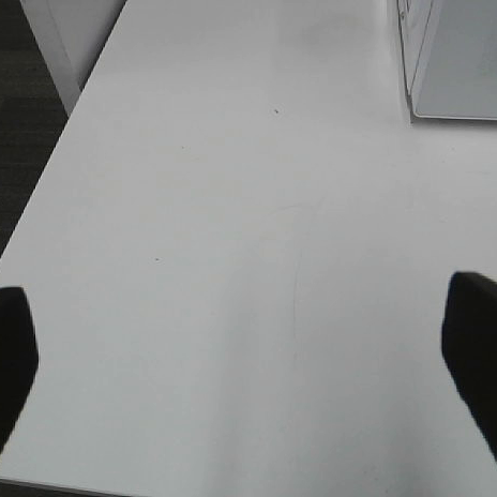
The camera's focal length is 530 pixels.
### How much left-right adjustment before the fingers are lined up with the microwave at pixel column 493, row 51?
right 0.214 meters

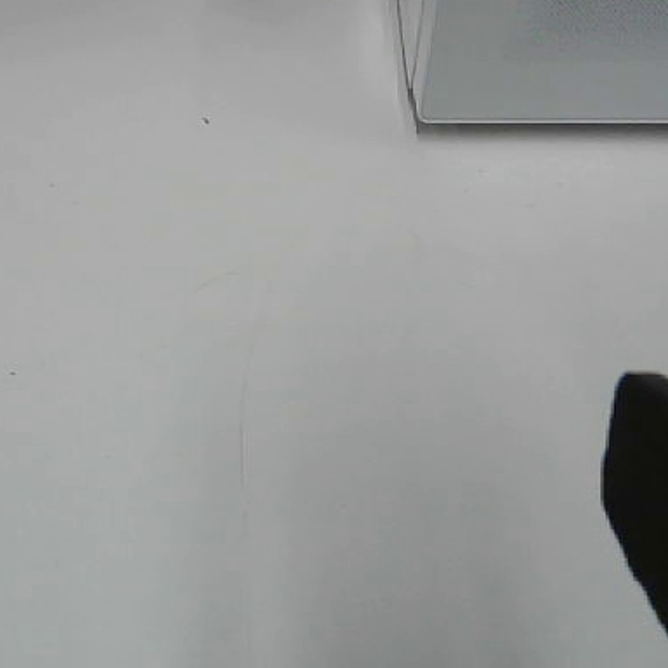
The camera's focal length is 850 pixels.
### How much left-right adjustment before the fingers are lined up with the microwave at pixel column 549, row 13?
right 0.149 meters

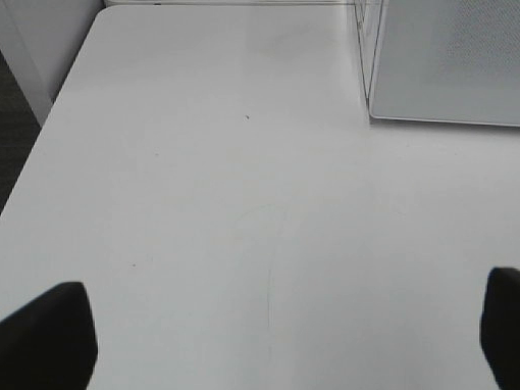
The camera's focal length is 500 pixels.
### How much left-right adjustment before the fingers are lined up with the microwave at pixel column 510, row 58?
right 0.207 meters

